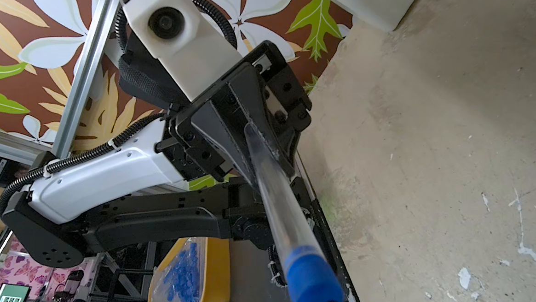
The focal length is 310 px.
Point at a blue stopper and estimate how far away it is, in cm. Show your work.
Location: (314, 287)
Opposite edges: (290, 299), (336, 277)
Size in the image = √((336 - 290)² + (299 - 277)²) = 51 px
Real size ≈ 1.5 cm
Depth = focal length × real size / size in the image = 310 × 1.5 / 51 = 9.1 cm
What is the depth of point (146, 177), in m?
0.361
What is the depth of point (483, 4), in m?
0.376
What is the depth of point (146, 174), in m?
0.357
